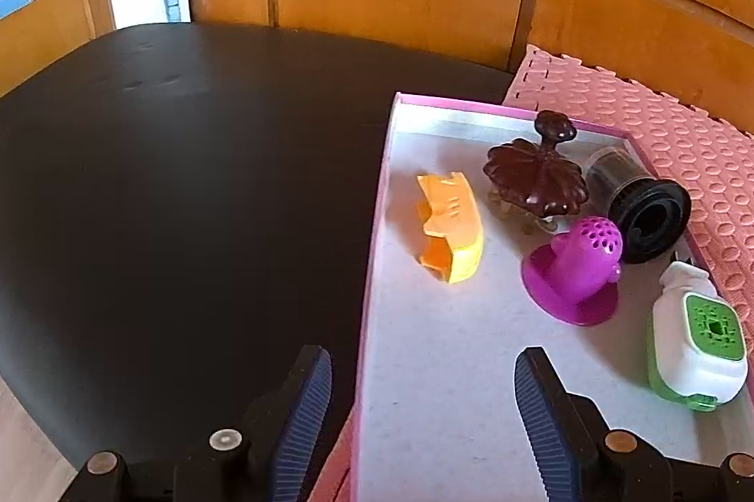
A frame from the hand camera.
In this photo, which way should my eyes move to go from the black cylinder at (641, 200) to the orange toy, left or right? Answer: Left.
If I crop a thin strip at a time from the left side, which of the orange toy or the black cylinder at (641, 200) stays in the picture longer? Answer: The black cylinder.
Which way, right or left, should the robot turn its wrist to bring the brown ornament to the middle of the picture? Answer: Right.
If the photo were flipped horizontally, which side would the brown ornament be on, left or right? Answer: Left.
